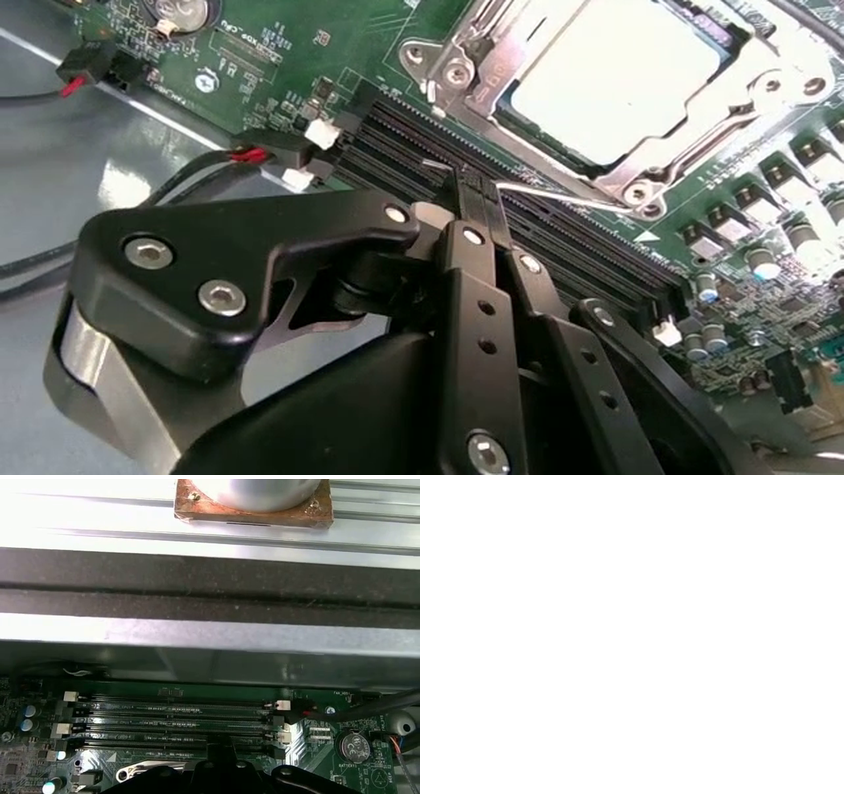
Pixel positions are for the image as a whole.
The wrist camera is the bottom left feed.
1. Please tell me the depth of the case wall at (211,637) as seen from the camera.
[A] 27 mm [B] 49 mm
[B]
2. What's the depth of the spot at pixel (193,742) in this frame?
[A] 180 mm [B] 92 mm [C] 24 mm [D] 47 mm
[A]
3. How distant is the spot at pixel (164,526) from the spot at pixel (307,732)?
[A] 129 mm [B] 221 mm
[B]
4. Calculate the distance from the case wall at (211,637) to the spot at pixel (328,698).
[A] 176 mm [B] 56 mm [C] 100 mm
[A]
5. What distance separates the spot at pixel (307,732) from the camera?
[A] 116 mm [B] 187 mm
[B]
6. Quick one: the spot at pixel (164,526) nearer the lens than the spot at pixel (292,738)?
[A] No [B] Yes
[A]
